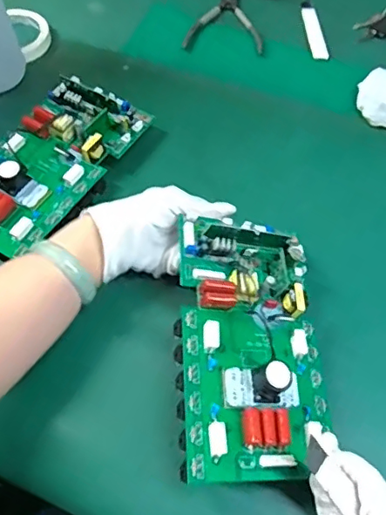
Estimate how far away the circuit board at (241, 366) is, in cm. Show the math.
Edge pixels: (246, 227), (258, 483)
Real size: about 21.5 cm
Apparent size = sqrt((258 - 246)^2 + (483 - 227)^2) = 256 px
Focal length: about 530 px
Depth = focal length * real size / apparent size = 530 * 21.5 / 256 = 44.5 cm
